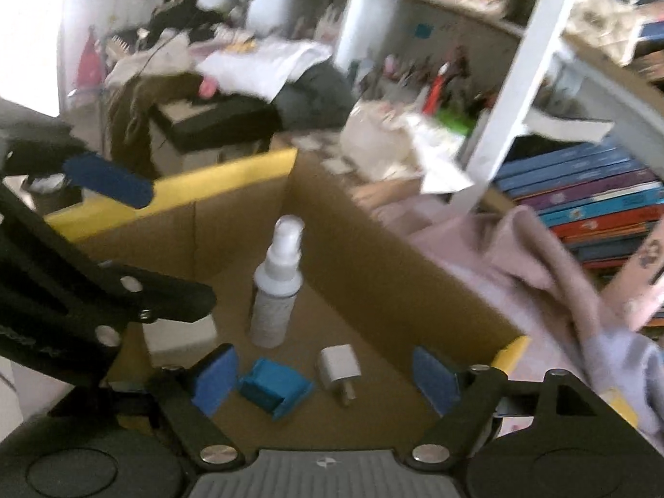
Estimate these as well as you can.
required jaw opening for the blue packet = 4.3 cm
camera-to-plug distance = 26.1 cm
